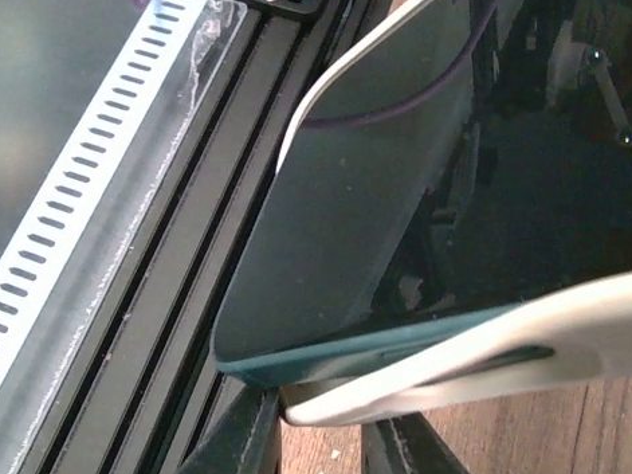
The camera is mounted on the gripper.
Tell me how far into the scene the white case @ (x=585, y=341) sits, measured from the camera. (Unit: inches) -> 2.0 inches
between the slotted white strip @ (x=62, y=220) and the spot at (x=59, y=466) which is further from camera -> The slotted white strip @ (x=62, y=220)
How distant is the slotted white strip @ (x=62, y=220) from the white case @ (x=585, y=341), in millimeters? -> 323 millimeters
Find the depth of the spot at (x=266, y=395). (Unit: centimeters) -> 8.7 centimeters
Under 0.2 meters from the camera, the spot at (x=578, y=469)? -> No
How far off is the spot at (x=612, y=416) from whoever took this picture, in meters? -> 0.287 meters
